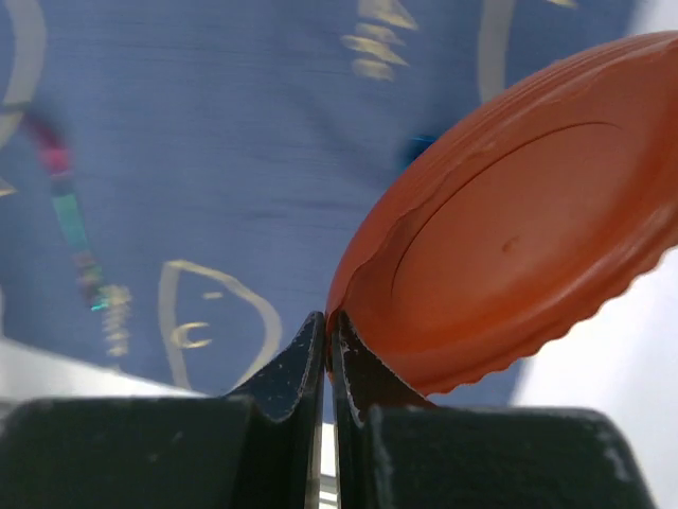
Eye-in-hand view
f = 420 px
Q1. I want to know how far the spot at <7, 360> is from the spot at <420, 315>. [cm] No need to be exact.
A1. 55

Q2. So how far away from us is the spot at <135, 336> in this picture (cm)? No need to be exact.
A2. 43

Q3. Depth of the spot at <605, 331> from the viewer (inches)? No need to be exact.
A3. 13

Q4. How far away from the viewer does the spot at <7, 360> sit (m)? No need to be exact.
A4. 0.49

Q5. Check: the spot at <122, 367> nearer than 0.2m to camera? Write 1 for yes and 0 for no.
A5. 0

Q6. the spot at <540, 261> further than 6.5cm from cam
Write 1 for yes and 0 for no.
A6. 1

